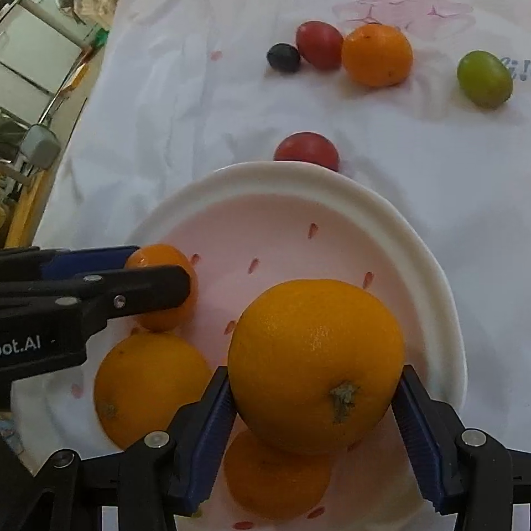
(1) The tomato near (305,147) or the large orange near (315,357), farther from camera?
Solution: The tomato, I'd say.
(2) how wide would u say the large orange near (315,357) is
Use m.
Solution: 0.05 m or so.
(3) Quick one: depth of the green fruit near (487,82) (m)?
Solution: It's 0.14 m away.
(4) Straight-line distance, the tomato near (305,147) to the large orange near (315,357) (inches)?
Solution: Just about 5 in.
